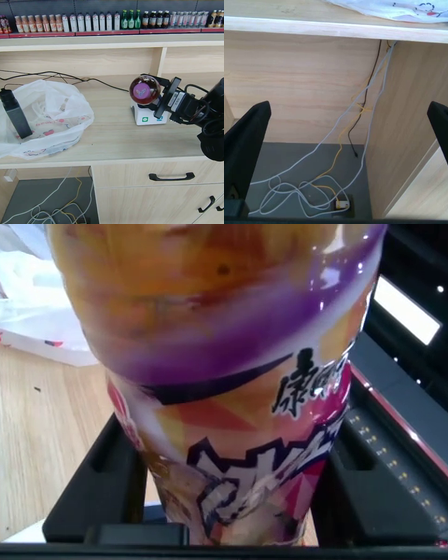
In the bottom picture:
Q1. What's the distance to the surface at (418, 520) from the camera position?
A: 1.5 centimetres B: 7.0 centimetres C: 0.7 centimetres D: 3.3 centimetres
A1. B: 7.0 centimetres

Q2. I need to know: is the surface at (30, 239) nearer the camera than the surface at (200, 500) is?
A: Yes B: No
A2. B: No

Q3. how far away is the surface at (30, 239) from the surface at (443, 490)
A: 959.5 centimetres B: 306.9 centimetres C: 173.6 centimetres D: 542.7 centimetres
A3. B: 306.9 centimetres

Q4. In this image, is the surface at (200, 480) over 16 centimetres away from the camera?
A: No B: Yes
A4. A: No

Q5. Please estimate how far the surface at (200, 480) lies from the surface at (51, 321).
A: 21.8 centimetres B: 15.4 centimetres C: 10.9 centimetres D: 7.7 centimetres
A5. A: 21.8 centimetres

Q6. Which of the surface at (443, 490) or the surface at (51, 321) is the shorter distance from the camera?
A: the surface at (51, 321) B: the surface at (443, 490)
A6. A: the surface at (51, 321)

